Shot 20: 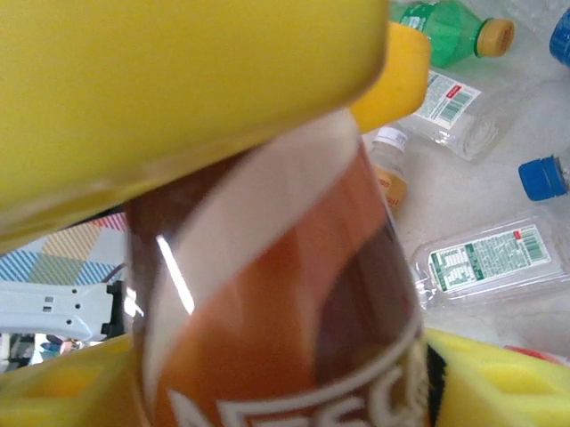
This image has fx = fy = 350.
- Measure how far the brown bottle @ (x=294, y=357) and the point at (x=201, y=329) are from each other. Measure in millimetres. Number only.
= 15
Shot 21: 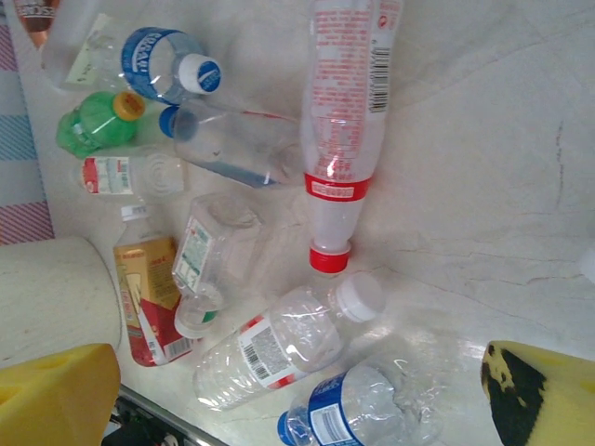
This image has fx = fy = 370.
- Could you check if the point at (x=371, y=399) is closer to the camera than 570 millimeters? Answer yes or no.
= yes
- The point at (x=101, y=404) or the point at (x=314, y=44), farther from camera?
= point at (x=314, y=44)
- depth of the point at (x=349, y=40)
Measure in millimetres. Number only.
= 194
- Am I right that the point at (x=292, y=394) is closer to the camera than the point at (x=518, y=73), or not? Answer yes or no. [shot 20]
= yes
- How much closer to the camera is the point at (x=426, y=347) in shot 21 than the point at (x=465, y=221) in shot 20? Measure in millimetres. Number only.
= 53
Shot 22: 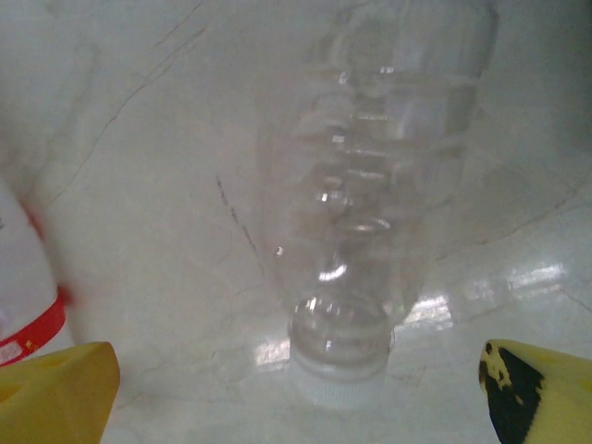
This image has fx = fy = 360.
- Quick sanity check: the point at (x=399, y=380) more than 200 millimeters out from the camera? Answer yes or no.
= no
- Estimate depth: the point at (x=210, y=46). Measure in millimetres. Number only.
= 124
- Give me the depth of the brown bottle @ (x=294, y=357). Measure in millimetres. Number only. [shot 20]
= 54
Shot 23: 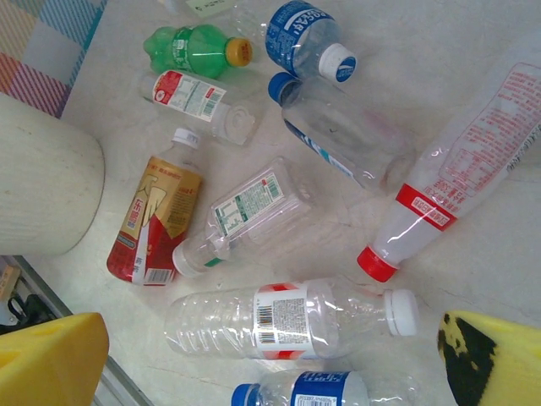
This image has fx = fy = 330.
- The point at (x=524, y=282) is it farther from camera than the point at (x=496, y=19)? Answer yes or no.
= no
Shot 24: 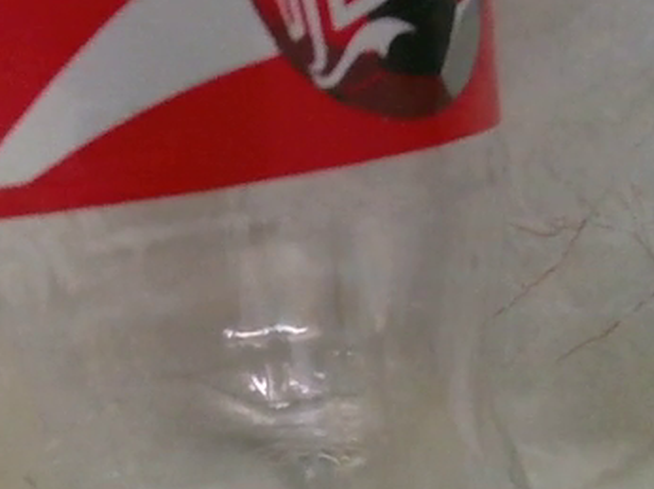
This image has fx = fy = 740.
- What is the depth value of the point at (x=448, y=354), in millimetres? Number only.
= 99
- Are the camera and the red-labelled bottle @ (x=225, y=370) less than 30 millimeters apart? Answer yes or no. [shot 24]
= no
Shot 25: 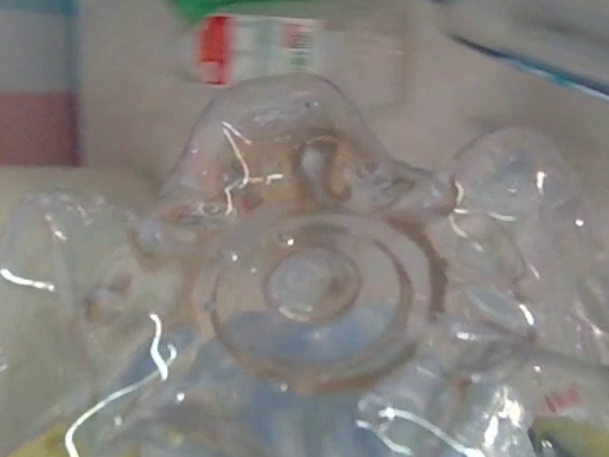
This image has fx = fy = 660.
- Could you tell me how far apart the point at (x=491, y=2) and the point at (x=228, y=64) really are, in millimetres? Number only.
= 178
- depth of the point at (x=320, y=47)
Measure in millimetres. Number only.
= 323
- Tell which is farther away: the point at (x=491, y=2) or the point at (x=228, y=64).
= point at (x=228, y=64)
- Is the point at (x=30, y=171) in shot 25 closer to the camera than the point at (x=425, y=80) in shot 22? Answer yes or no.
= no
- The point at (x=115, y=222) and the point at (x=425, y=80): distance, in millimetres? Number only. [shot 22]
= 138
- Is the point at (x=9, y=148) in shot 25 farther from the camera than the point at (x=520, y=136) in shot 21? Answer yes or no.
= yes
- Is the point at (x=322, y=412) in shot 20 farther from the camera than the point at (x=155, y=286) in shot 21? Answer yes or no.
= no
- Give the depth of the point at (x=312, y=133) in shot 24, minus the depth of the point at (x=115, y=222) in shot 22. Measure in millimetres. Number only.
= -89
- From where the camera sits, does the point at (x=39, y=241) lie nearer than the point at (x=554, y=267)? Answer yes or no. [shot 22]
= no
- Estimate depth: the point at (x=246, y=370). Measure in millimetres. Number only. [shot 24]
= 83
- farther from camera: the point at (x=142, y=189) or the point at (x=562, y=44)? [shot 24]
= point at (x=562, y=44)
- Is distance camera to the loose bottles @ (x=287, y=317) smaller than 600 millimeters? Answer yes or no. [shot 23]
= yes
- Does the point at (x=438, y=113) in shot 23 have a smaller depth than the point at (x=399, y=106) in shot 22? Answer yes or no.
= no
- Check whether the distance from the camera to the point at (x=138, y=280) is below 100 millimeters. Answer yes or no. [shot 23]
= no
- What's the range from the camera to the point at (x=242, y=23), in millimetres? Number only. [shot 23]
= 362
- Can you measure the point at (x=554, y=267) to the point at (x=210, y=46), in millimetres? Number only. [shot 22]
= 136
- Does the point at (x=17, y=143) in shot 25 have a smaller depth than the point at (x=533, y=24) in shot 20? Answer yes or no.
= no
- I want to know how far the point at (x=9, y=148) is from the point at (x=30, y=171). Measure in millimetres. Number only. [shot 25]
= 216
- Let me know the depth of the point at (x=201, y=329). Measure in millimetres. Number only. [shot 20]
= 54
